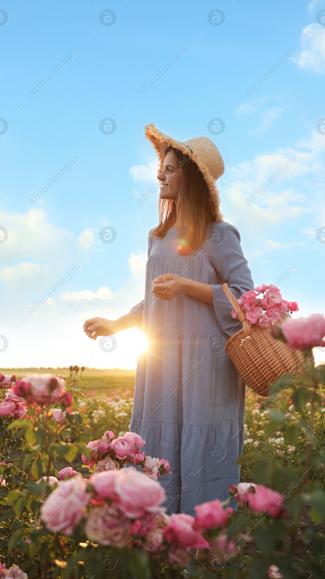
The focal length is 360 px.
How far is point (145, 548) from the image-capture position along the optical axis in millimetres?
714

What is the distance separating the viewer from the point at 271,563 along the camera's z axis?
0.66 m

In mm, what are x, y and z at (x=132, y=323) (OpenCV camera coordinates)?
(-191, 219, 2312)

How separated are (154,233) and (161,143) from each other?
1.98ft

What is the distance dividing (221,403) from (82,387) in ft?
22.1

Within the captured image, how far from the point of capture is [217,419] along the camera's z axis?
184 cm

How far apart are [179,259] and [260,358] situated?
0.80m

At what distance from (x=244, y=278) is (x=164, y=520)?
1397 mm

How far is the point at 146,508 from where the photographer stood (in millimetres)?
621

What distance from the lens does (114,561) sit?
0.74 metres

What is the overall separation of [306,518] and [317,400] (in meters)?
2.79

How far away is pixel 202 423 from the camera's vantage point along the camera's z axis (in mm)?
1804

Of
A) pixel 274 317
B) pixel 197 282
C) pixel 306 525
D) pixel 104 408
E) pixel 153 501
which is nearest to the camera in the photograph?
pixel 153 501

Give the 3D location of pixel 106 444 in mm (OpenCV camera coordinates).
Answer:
(-176, 489, 1147)

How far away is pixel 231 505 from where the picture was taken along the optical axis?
1742 mm

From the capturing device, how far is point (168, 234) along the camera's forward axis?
7.34 ft

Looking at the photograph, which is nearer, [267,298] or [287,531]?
[287,531]

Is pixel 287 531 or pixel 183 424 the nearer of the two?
pixel 287 531

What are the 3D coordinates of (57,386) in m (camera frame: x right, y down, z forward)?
(-0.28, 0.26, 0.96)

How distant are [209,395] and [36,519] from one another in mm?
923

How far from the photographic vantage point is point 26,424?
890 mm

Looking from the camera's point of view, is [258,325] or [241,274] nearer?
[258,325]

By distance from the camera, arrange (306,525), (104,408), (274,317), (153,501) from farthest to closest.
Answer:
1. (104,408)
2. (306,525)
3. (274,317)
4. (153,501)
